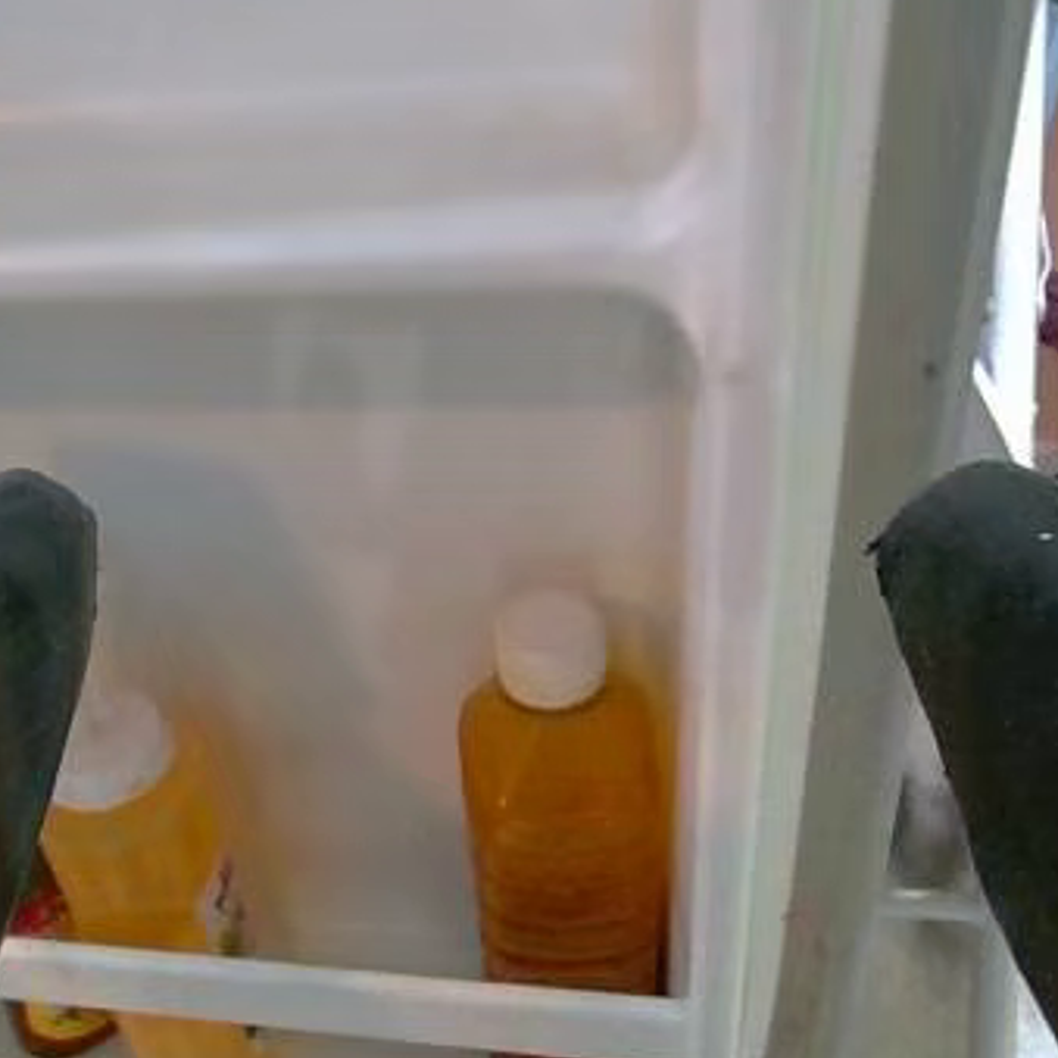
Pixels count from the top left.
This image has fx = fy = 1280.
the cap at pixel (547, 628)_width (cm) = 2.8
